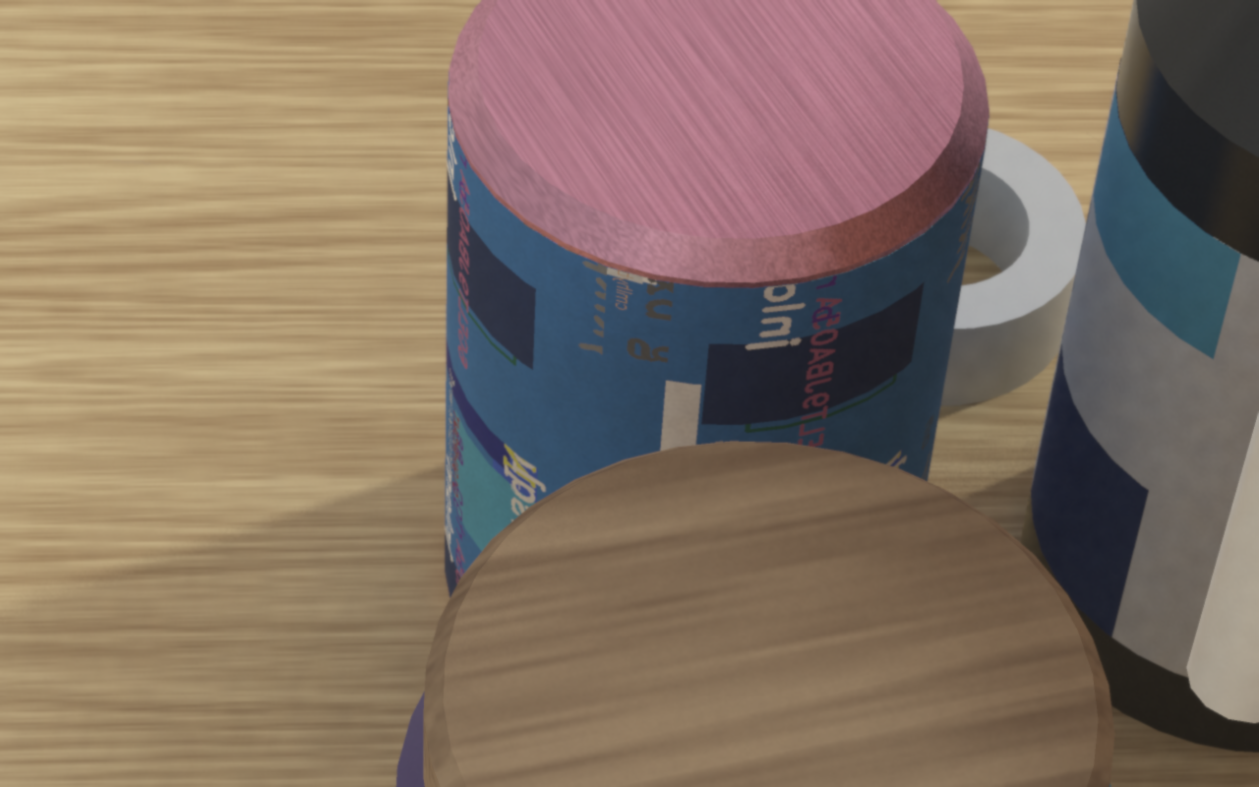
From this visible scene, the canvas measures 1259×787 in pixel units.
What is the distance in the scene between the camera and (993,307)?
1.772 ft

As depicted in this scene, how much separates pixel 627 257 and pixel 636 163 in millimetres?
15

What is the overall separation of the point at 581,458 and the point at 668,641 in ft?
0.382

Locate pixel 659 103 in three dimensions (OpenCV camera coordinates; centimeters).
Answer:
(0.4, -3.9, 43.6)

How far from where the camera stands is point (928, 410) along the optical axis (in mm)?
467

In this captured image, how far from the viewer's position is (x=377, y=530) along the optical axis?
52.6cm

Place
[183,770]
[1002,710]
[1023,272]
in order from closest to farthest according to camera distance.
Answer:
[1002,710], [183,770], [1023,272]

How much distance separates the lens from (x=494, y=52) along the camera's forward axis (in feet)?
1.447

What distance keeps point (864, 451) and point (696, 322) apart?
0.138ft

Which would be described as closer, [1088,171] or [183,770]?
[183,770]

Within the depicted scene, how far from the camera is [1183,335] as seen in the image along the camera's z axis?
450 mm

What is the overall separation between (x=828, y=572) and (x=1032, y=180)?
23.0 cm

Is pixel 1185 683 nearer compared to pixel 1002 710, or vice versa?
pixel 1002 710

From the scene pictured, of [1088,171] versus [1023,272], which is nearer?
[1023,272]

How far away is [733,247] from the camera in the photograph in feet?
1.375

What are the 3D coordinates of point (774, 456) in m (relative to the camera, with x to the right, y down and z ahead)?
(0.016, 0.007, 0.354)

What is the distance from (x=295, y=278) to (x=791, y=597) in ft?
0.782

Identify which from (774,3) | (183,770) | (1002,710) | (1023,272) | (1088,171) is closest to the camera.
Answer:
(1002,710)

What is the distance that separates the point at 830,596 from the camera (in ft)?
1.120

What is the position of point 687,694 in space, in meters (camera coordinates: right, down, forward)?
(0.006, 0.031, 0.332)

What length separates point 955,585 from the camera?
1.126 ft

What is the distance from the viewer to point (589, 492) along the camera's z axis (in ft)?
1.147

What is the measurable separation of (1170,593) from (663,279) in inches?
4.29
